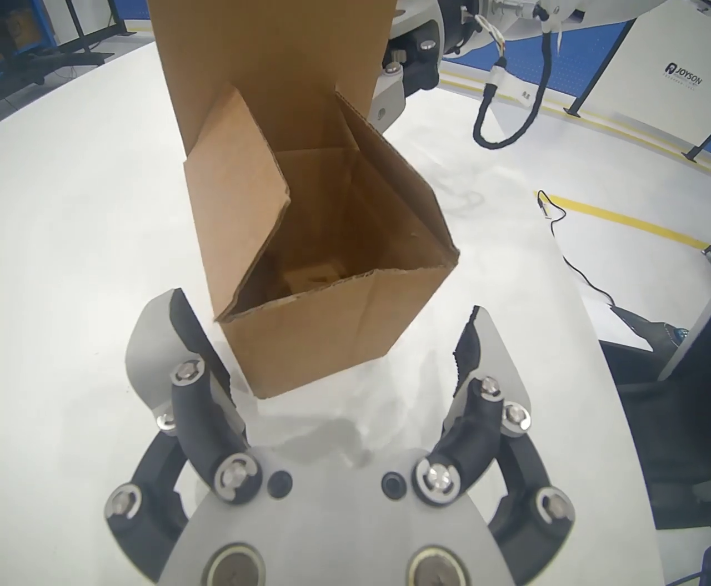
farthest of pixel (497, 487) and pixel (533, 427) - pixel (533, 427)
pixel (54, 415) to pixel (118, 168) dist - 20.9cm
camera depth of pixel (54, 415) - 11.5cm
pixel (526, 200) distance from pixel (497, 487) - 29.9cm
Distance (pixel (533, 427), pixel (469, 414)) - 11.4cm
pixel (526, 200) rearward offset from pixel (469, 414) - 22.0cm
camera distance pixel (118, 168) minus pixel (278, 20) - 13.6cm
